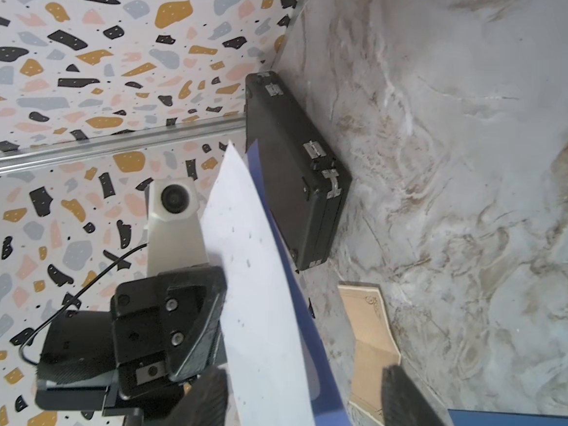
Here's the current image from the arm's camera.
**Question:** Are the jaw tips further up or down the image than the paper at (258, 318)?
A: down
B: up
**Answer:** A: down

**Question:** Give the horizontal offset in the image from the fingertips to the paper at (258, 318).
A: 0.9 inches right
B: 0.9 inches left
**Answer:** B: 0.9 inches left

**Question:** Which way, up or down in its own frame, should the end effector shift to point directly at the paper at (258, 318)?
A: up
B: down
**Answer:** B: down

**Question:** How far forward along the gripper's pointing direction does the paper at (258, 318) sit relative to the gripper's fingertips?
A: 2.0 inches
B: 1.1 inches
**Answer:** A: 2.0 inches

